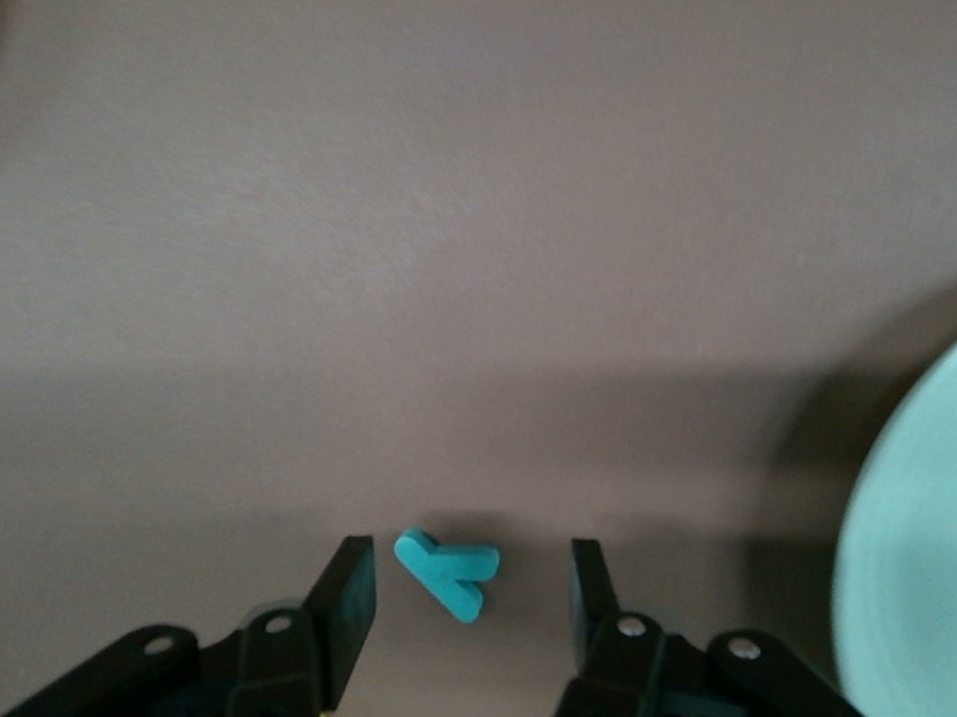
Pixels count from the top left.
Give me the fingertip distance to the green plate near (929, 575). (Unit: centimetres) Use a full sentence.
The distance separating the green plate near (929, 575) from the fingertips is 13.3 centimetres.
